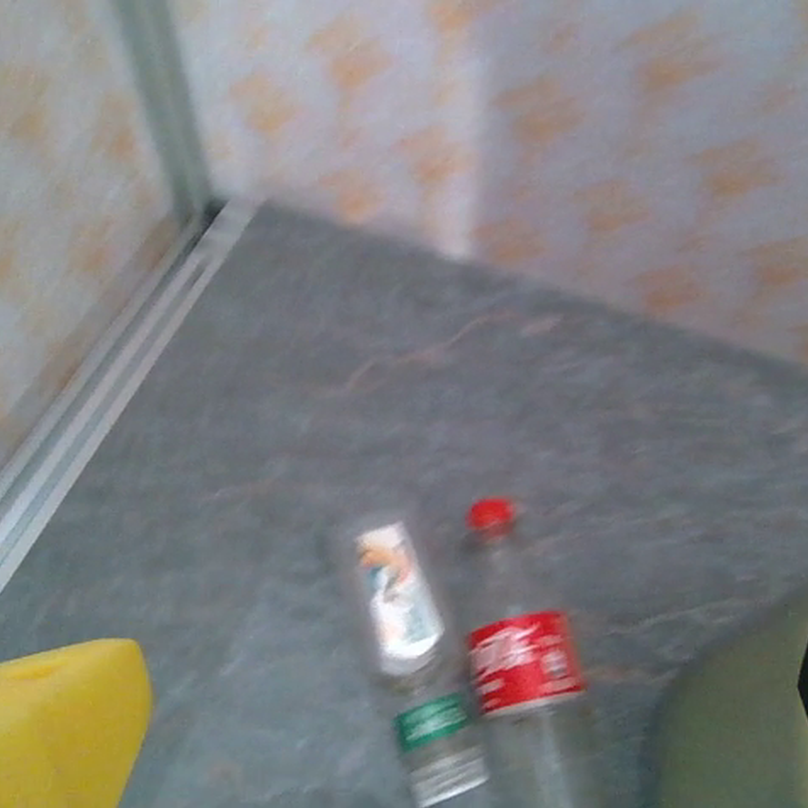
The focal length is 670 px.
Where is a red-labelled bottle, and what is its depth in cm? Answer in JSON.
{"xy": [523, 654], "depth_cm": 37.3}
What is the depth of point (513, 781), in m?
0.386
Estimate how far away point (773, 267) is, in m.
0.517
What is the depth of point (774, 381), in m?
0.576
